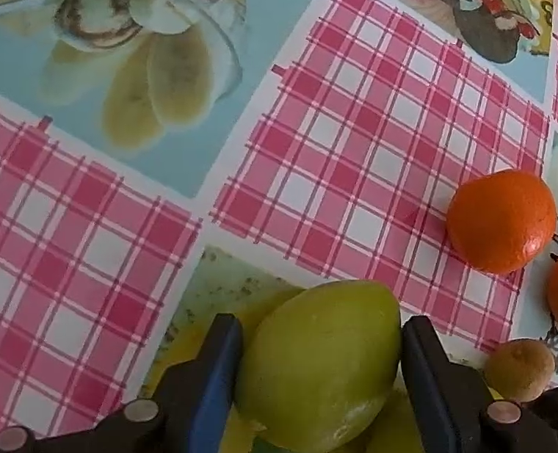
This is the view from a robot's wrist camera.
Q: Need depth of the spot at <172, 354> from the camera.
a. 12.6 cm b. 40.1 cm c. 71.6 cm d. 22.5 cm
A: a
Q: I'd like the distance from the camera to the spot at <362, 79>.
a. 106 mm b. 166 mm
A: b
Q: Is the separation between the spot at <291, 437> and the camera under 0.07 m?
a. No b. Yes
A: a
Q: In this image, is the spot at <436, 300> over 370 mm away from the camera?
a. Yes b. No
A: b
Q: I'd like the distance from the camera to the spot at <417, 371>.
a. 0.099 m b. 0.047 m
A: a
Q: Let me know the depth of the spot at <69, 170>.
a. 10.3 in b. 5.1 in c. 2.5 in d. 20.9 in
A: b
